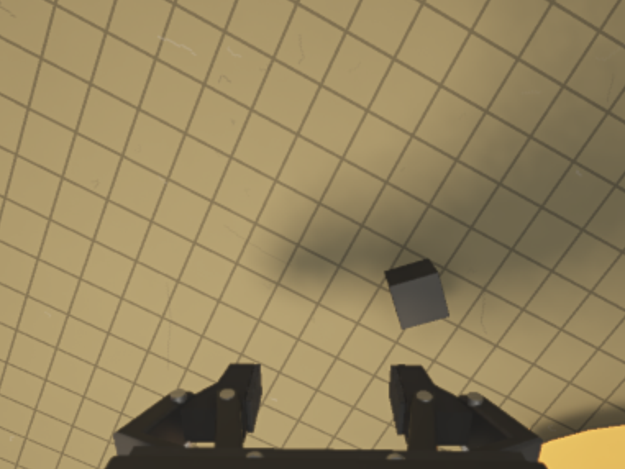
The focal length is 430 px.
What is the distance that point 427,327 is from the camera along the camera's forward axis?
0.23 meters

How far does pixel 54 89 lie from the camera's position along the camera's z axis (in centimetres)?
21.2

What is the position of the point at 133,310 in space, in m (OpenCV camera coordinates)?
(-0.098, 0.043, 0.236)

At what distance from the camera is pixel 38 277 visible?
0.23m

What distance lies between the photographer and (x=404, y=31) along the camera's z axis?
0.20m

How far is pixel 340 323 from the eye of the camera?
0.23 metres

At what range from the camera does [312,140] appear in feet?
0.69

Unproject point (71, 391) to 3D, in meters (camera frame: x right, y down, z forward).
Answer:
(-0.143, 0.094, 0.250)

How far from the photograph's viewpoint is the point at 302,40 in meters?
0.20

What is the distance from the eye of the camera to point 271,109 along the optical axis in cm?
20.8
